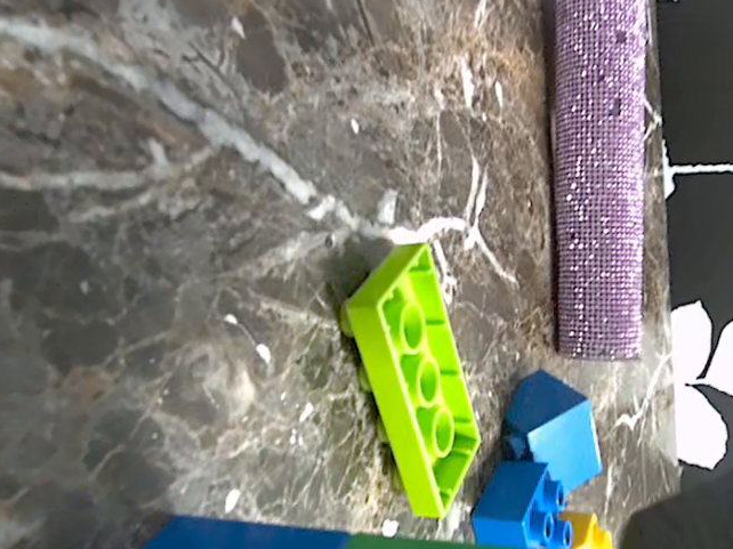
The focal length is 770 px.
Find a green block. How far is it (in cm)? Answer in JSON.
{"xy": [399, 313], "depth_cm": 19.8}
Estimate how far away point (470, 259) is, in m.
0.27
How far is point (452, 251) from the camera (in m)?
0.26
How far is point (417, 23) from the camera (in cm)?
23.6
